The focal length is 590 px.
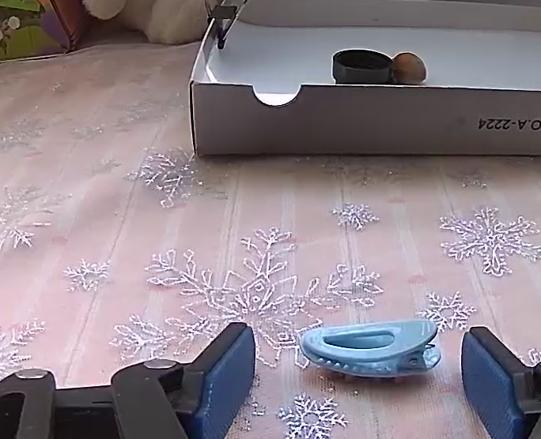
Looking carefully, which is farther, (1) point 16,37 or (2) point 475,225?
(1) point 16,37

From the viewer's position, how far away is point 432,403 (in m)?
0.155

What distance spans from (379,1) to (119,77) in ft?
0.700

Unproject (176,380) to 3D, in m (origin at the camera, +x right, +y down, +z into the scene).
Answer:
(-0.018, 0.030, 0.107)

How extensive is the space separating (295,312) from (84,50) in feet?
1.023

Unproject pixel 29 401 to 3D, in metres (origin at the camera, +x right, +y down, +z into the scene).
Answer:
(-0.041, 0.030, 0.090)

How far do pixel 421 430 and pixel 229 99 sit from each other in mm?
160

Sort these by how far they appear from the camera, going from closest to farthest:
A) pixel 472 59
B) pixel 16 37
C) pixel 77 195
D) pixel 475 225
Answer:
pixel 475 225 → pixel 77 195 → pixel 472 59 → pixel 16 37

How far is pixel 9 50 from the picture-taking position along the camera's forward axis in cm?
41.4

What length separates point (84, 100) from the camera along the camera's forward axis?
1.089ft

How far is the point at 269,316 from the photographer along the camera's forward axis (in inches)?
7.35

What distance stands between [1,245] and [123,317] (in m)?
0.070

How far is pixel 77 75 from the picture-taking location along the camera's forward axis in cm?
36.6

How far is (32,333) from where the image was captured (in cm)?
17.8

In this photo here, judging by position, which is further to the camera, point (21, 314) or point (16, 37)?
point (16, 37)

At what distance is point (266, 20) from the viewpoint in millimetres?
448

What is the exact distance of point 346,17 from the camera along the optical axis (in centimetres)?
44.4

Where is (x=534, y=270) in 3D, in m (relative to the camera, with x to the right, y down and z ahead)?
(0.095, 0.019, 0.199)

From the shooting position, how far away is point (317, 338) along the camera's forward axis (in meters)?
0.166

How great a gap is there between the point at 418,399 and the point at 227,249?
9.1 cm

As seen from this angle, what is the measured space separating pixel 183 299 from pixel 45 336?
0.048 m

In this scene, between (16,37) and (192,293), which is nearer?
(192,293)

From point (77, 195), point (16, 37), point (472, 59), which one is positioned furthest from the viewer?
point (16, 37)
